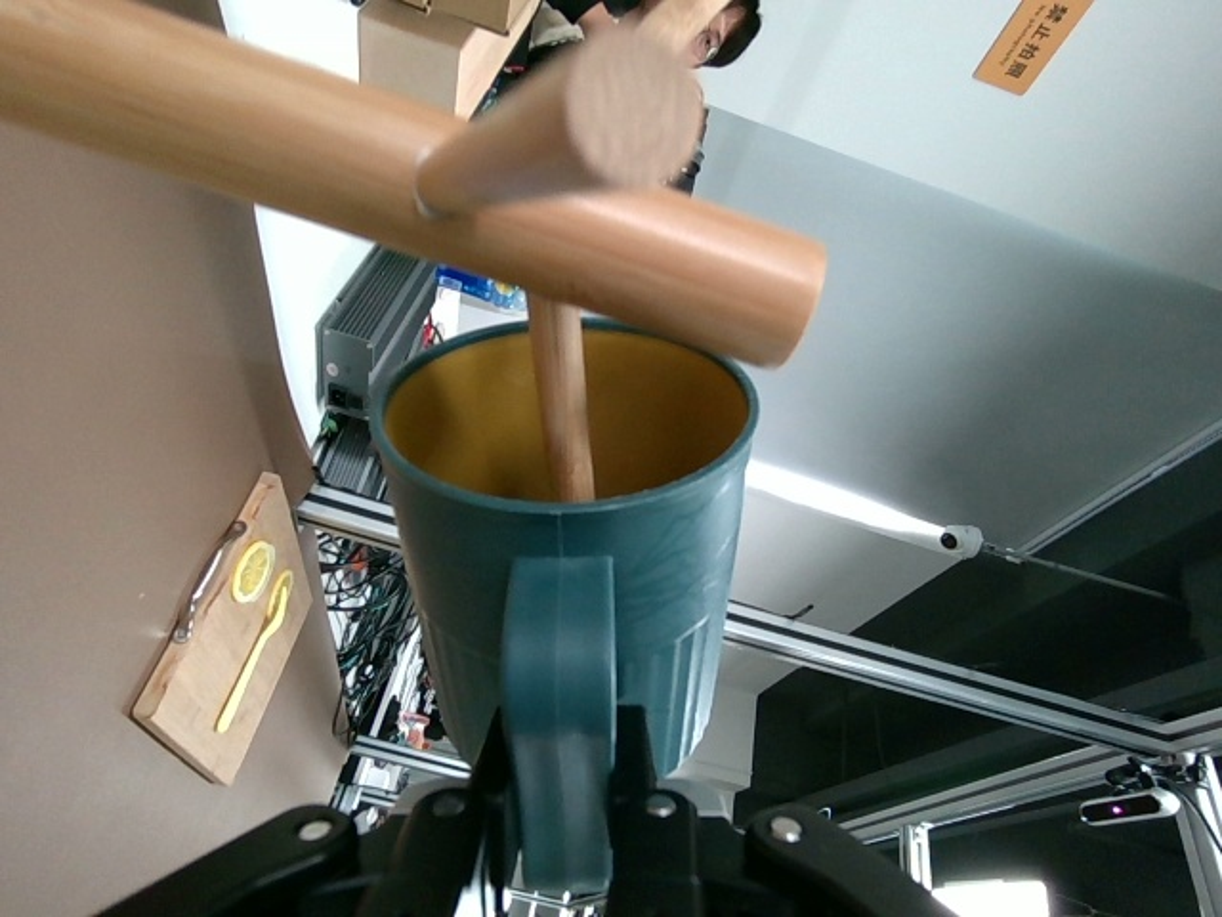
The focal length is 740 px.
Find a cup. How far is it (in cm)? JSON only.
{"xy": [566, 612], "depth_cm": 11.8}
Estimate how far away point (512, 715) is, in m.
0.115
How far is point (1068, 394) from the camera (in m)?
2.776
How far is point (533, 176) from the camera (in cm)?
9.3
